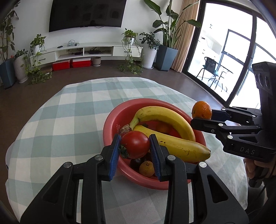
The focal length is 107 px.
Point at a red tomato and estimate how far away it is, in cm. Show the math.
Position in the image: (135, 144)
Edges: (129, 131), (143, 156)
Span in the image = sqrt((143 - 129)**2 + (156 - 131)**2) = 29 px
Real span ~ 3.0 cm
Depth = focal length * real span / span in the image = 107 * 3.0 / 29 = 11.1 cm
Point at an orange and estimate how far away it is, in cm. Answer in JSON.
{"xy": [201, 110], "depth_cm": 13.8}
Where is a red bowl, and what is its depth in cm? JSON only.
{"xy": [121, 111], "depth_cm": 20.2}
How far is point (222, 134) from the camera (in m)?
0.09
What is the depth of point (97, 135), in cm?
21.3
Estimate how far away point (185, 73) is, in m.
2.37
